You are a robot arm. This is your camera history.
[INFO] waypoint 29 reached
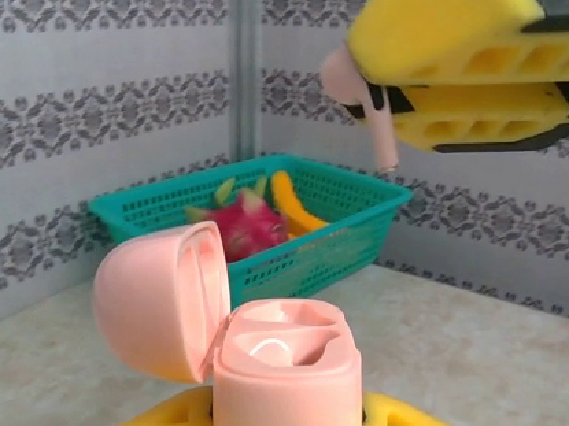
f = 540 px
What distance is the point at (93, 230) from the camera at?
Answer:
0.686 meters
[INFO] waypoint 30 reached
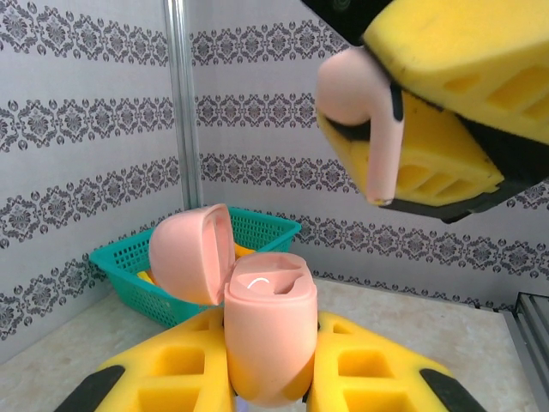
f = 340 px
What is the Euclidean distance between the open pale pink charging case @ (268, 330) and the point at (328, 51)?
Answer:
0.677 meters
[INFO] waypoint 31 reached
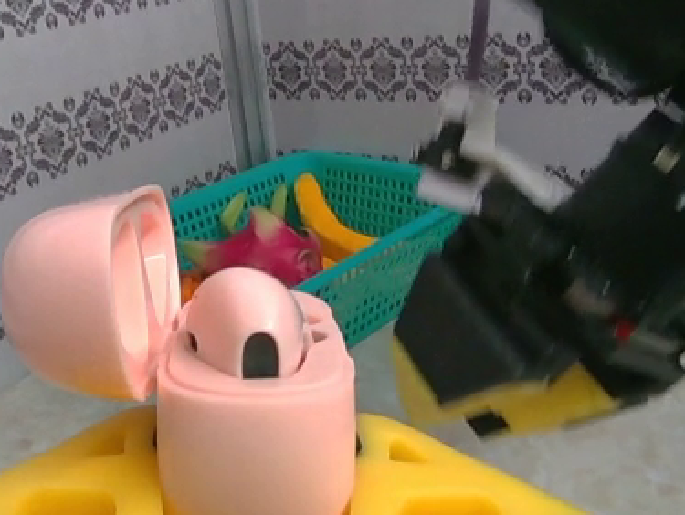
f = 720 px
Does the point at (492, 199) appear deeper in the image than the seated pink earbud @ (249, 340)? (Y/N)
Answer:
Y
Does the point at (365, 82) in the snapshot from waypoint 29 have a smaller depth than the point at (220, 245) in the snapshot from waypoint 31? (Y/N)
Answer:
Y
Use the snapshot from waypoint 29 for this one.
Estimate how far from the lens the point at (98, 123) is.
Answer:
0.659 meters
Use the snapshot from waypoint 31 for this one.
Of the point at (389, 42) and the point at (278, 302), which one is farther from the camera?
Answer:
the point at (389, 42)
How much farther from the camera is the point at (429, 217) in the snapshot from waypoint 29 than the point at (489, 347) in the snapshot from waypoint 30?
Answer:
0.268 meters
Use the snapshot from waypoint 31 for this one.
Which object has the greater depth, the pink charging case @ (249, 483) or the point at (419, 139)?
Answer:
the point at (419, 139)
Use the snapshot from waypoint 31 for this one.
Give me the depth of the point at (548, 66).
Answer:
0.691 meters
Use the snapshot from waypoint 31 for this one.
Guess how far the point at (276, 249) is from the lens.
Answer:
0.632 meters
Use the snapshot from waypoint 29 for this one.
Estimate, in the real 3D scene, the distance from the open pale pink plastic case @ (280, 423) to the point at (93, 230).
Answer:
0.668 meters
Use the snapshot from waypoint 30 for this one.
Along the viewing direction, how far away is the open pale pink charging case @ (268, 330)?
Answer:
0.065 meters
